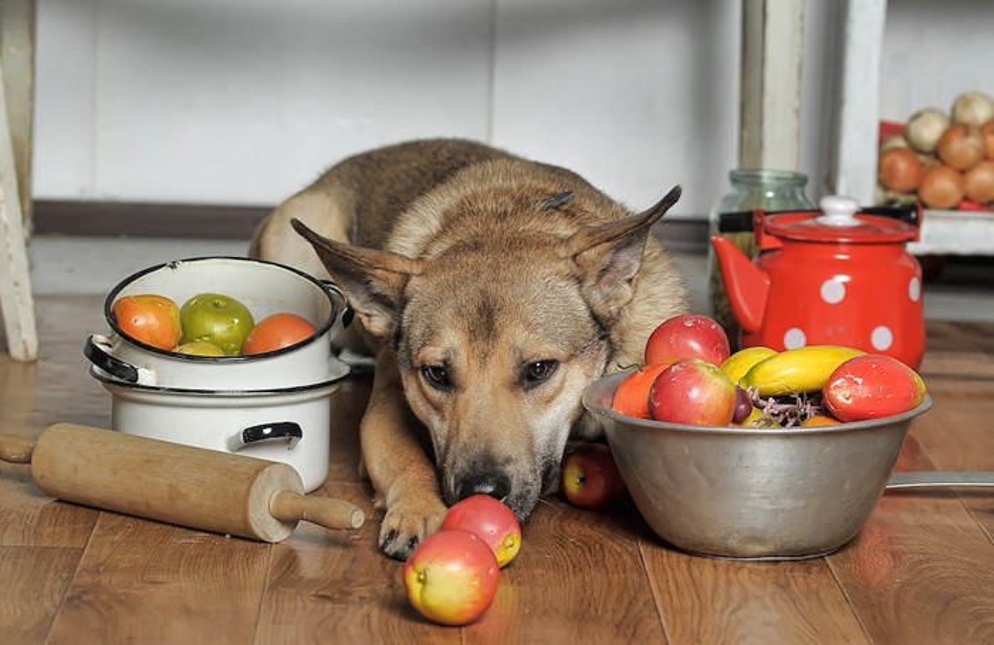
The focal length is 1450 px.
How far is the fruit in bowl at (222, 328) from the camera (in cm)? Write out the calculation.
Edges: (180, 324), (255, 324)
True span ≈ 16.4 cm
Span in pixels = 255 - 180 = 75 px
Distance = focal length * true span / span in pixels = 1450 * 16.4 / 75 = 317.1 cm
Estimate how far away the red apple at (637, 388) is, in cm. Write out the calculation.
Edges: (612, 409), (669, 364)
True span ≈ 13.7 cm
Span in pixels = sqrt((669 - 612)^2 + (409 - 364)^2) = 73 px
Distance = focal length * true span / span in pixels = 1450 * 13.7 / 73 = 272.1 cm
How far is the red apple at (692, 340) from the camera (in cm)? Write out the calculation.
Edges: (646, 342), (729, 343)
True span ≈ 17.0 cm
Span in pixels = sqrt((729 - 646)^2 + (343 - 342)^2) = 83 px
Distance = focal length * true span / span in pixels = 1450 * 17.0 / 83 = 297.0 cm
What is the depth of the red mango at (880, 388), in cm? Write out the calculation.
Edges: (822, 396), (922, 379)
True span ≈ 18.5 cm
Span in pixels = sqrt((922 - 822)^2 + (396 - 379)^2) = 101 px
Distance = focal length * true span / span in pixels = 1450 * 18.5 / 101 = 265.6 cm
